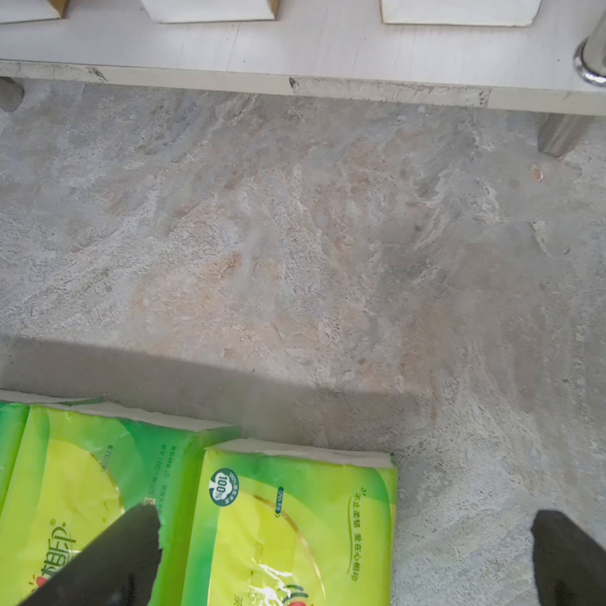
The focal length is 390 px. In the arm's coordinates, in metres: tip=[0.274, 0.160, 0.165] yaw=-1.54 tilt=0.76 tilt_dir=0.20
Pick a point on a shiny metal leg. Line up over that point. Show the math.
Shiny metal leg: at (562, 128)
Spot straight below the gripper: (376, 476)
Offset right in the image ≈ 0.120 m
Offset up in the image ≈ 0.189 m
Image right, in the arm's axes = (cos(yaw), sin(yaw)) = (cos(-1.54), sin(-1.54)) = (0.031, -1.000)
Image up, in the arm's axes = (-sin(yaw), cos(yaw)) = (1.000, 0.031)
Move = offset right * image right + offset up * image up = 0.120 * (0.031, -1.000) + 0.189 * (1.000, 0.031) = (0.193, -0.114) m
Goal = tip + move = (0.274, 0.160) + (0.193, -0.114) = (0.467, 0.046) m
Distance to move = sqrt(0.193^2 + (-0.114)^2) = 0.224 m
Lined up to begin with (within 0.02 m)? 0.224 >= 0.02, so no
